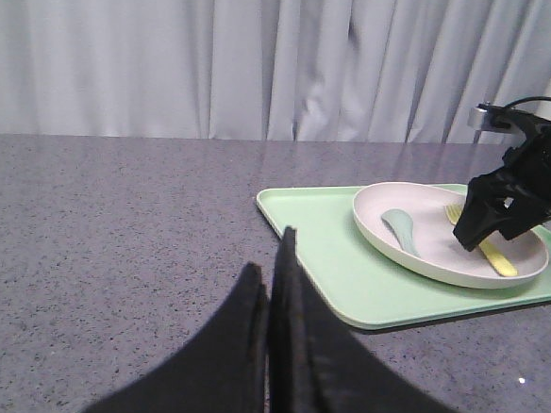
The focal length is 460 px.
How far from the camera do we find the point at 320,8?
0.776 m

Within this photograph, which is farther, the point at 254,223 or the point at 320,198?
the point at 320,198

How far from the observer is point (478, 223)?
49.8 cm

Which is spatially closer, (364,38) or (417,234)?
(417,234)

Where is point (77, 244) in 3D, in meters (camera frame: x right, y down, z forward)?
(-0.196, 0.038, 0.464)

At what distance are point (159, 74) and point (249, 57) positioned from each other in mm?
147

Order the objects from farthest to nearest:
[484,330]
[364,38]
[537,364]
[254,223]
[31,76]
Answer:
[364,38], [31,76], [254,223], [484,330], [537,364]

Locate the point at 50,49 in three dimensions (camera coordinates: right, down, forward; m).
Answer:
(-0.321, -0.224, 0.662)

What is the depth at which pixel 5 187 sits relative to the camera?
0.547 meters

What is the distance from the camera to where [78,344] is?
349 millimetres

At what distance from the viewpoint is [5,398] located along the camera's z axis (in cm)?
30.1

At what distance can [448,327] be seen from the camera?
0.428 meters

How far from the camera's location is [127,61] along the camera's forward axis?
2.301ft

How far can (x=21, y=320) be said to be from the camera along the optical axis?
0.363 metres

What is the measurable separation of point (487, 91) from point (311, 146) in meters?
0.422

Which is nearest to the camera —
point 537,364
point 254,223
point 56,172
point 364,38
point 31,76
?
point 537,364

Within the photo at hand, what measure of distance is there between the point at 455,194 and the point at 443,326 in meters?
0.271

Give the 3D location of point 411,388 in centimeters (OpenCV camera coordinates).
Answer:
(2.0, 2.7, 6.9)

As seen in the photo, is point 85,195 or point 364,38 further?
point 364,38

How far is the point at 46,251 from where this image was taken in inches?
17.56

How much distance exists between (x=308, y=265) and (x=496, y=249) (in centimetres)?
23.6

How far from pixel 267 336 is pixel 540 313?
1.487ft

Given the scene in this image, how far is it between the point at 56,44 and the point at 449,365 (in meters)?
0.643
